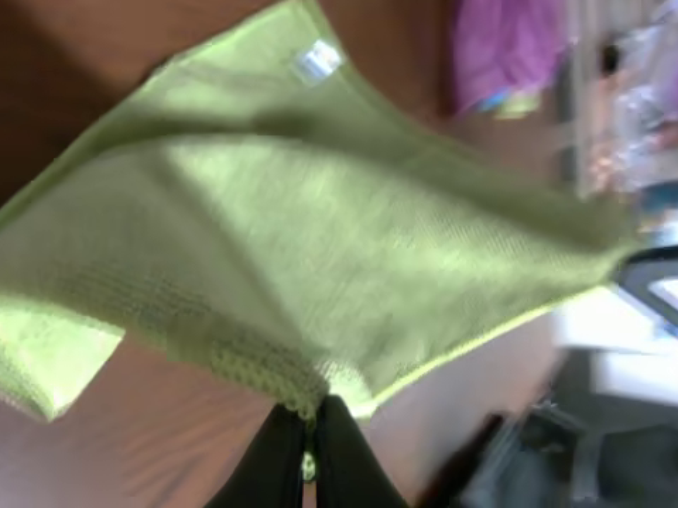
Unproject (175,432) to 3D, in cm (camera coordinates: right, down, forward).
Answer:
(-9.2, 10.0, 25.1)

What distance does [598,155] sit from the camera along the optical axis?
1102 mm

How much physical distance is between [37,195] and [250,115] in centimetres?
12.7

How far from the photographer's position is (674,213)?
4.568ft

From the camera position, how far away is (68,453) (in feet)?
0.673

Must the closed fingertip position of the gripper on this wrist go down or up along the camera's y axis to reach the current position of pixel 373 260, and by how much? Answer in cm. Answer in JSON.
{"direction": "up", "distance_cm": 3.1}

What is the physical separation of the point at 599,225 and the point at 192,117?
209 millimetres

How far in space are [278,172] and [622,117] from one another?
48.91 inches

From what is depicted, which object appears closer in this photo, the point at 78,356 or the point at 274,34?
the point at 78,356

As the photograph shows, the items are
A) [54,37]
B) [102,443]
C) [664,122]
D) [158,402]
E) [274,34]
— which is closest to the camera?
[54,37]

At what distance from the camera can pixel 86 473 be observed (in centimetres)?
21.2

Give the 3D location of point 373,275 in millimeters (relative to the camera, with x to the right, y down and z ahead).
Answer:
(17, 11, 232)

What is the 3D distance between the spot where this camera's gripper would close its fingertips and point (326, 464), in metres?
0.031

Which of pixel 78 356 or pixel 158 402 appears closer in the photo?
pixel 78 356

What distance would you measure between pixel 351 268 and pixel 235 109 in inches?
4.60

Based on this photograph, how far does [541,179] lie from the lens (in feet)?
2.537

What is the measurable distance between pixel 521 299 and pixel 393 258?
0.062m

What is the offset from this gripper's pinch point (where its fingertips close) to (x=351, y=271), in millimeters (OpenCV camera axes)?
(14, -25, 140)

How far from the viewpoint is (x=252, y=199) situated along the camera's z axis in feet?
0.798

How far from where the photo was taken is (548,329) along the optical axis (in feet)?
2.721

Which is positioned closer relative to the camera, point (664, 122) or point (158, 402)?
point (158, 402)

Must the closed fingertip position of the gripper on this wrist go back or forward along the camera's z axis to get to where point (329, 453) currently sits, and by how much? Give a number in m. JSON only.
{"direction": "back", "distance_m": 0.027}

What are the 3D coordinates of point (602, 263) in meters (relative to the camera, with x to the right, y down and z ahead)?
(0.114, 0.004, 0.207)

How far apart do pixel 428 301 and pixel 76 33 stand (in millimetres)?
208

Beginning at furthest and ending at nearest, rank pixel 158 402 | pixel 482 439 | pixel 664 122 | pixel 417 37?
pixel 664 122 → pixel 482 439 → pixel 417 37 → pixel 158 402

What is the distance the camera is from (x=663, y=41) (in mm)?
1170

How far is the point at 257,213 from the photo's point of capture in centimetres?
24.3
